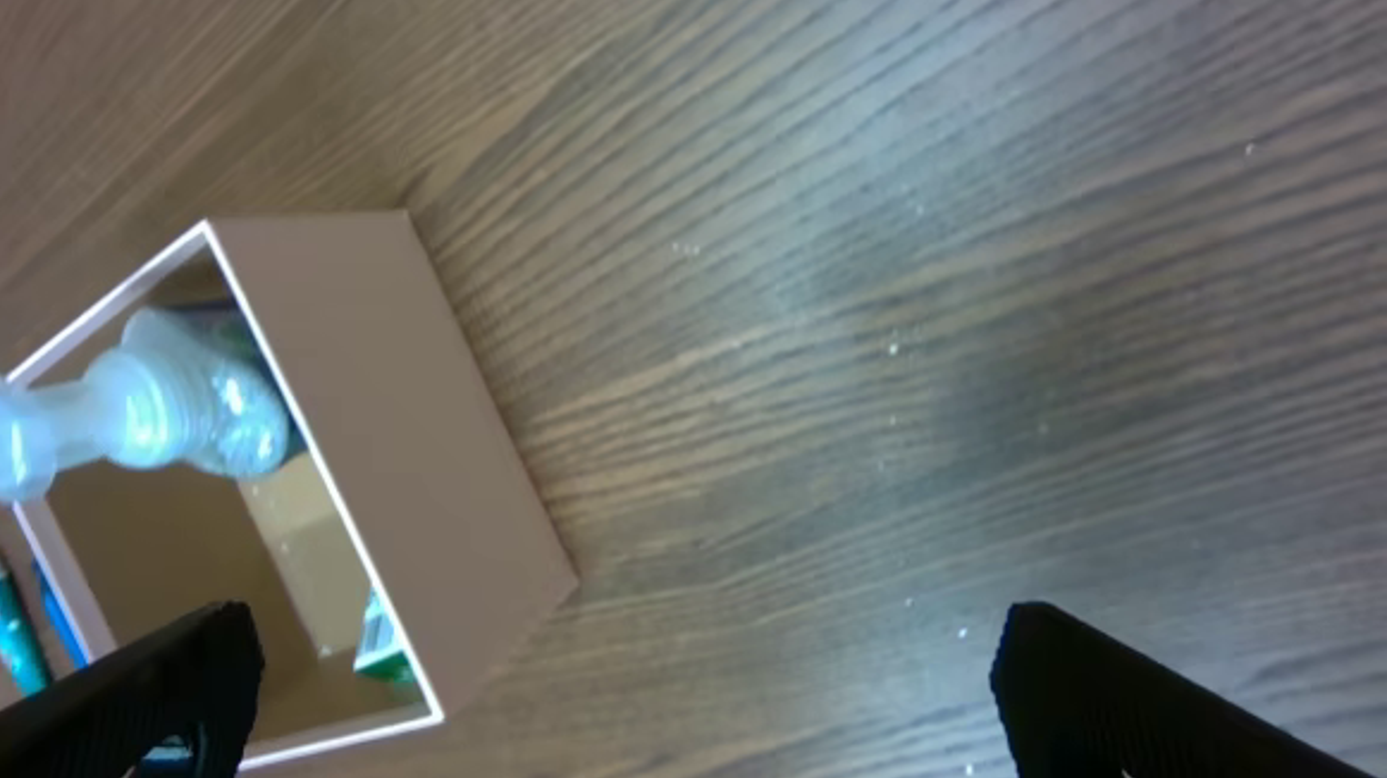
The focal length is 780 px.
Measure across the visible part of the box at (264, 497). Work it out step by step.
Physical size ≈ 21.4 cm
Opposite edges: (58, 593), (489, 394)
Apparent size = √((489 - 58)² + (593 - 394)²) = 475 px
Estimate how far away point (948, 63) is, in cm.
25.0
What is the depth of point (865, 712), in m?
0.31
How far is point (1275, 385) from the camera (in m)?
0.23
